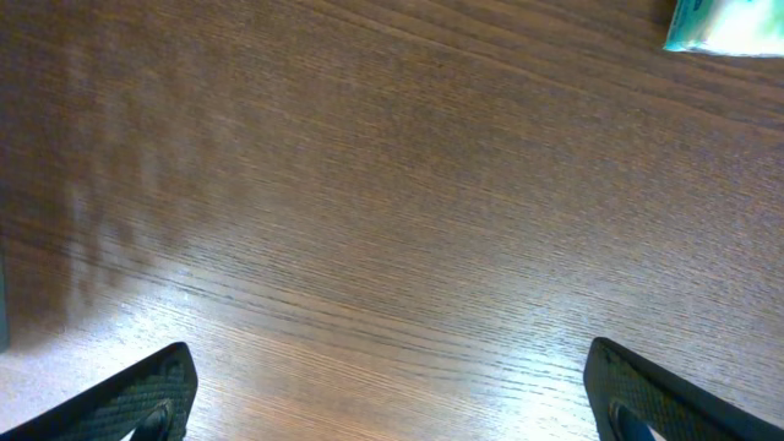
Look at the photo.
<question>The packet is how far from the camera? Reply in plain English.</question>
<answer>Approximately 12.4 centimeters.</answer>
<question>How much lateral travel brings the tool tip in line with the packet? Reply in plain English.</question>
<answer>Probably 10.4 centimeters right.</answer>
